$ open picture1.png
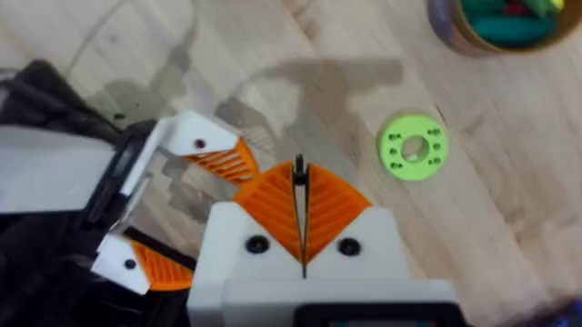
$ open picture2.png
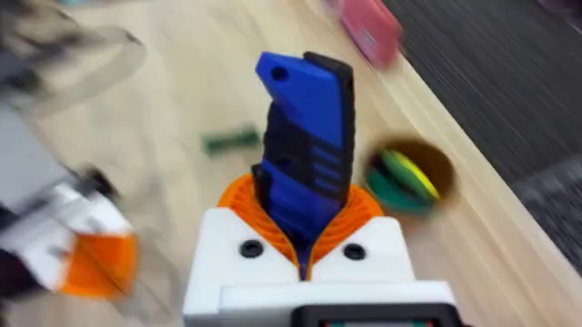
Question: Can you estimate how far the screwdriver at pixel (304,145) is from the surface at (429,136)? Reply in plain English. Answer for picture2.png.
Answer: The screwdriver at pixel (304,145) lies at a distance from the surface at (429,136) of about 54.2 centimeters.

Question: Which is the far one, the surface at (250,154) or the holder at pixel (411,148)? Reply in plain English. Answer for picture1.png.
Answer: Of the surface at (250,154) and the holder at pixel (411,148), the more distant from the viewpoint is the holder at pixel (411,148).

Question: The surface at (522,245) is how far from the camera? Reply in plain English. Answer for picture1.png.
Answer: The surface at (522,245) lies at roughly 49.4 centimeters from the camera.

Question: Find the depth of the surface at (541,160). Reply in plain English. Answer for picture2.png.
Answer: The camera sees the surface at (541,160) at a depth of 180.1 centimeters.

